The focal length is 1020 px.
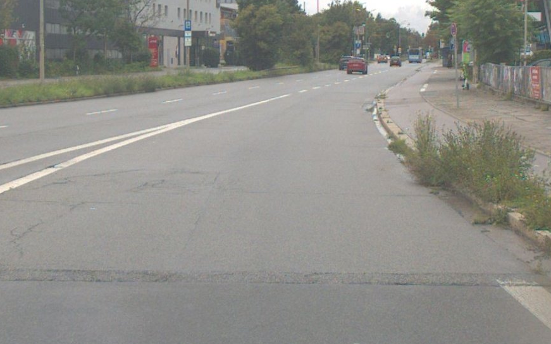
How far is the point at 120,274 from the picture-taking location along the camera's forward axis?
7831mm

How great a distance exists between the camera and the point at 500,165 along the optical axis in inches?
508

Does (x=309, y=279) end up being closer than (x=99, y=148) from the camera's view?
Yes

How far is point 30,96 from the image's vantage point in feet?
117

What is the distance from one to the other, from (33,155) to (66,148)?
1266 mm

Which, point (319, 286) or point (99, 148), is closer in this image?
point (319, 286)

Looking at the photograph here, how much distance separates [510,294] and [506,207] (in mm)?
4003

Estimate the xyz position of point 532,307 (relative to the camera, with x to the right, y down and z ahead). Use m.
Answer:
(1.73, 0.86, 7.03)

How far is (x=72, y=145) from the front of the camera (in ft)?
64.0

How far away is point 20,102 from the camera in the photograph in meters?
34.7

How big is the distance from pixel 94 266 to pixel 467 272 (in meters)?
2.96

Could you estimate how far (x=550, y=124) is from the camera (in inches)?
924

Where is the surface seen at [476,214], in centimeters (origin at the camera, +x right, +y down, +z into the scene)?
(220, 44, 1133)

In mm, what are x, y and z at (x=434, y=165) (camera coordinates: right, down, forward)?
(2311, -90, 14962)

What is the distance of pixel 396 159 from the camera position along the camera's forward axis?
712 inches

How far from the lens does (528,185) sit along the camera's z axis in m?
11.9

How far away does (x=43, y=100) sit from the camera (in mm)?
36687

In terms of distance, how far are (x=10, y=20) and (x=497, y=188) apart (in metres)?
66.0

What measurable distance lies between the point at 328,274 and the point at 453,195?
5.87 metres

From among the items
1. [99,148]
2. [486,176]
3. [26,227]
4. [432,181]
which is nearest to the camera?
[26,227]

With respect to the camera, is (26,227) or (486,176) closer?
(26,227)

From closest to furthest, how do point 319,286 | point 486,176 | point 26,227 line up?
point 319,286, point 26,227, point 486,176

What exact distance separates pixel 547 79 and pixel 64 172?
63.6ft
